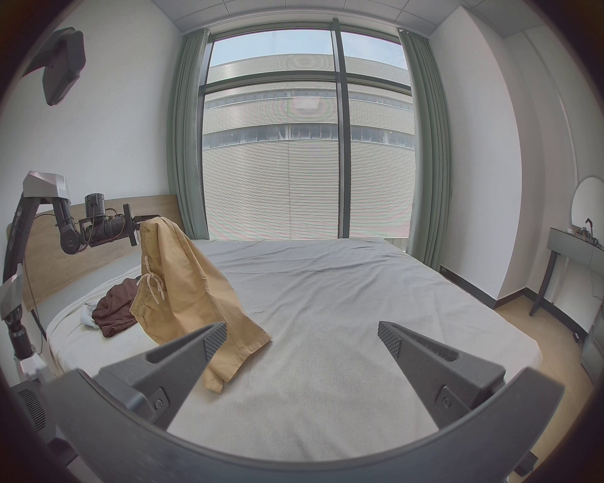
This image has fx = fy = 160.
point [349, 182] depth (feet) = 4.5
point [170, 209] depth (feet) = 4.2
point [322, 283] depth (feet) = 2.4
